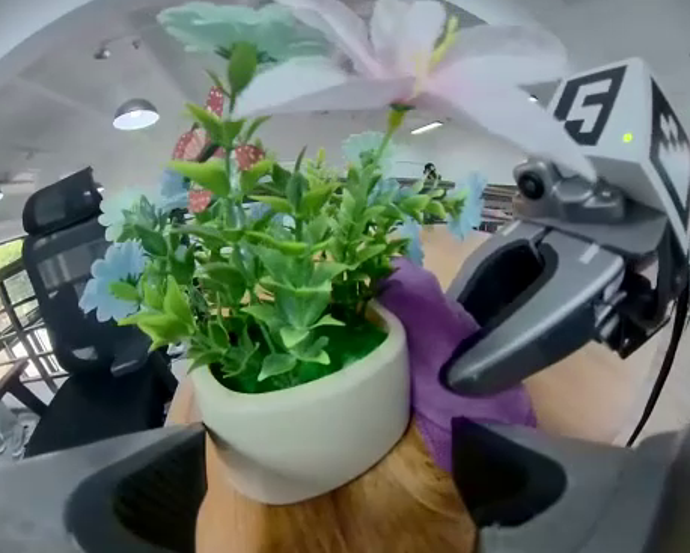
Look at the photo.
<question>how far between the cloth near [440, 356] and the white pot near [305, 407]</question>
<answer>75 millimeters.</answer>
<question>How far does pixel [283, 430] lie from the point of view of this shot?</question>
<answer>72 millimeters.</answer>
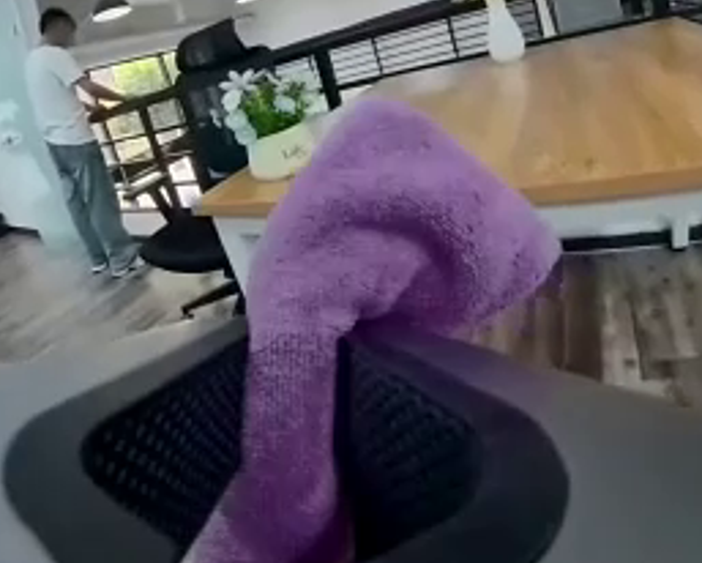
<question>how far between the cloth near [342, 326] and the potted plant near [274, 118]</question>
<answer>619 millimeters.</answer>
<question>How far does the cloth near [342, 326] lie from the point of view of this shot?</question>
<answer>108 millimeters.</answer>
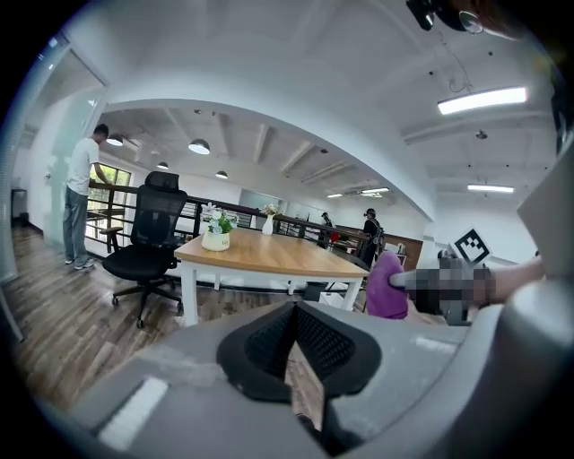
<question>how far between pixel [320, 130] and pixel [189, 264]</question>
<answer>2089 millimeters.</answer>
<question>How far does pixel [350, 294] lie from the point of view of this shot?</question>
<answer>806 millimeters.</answer>
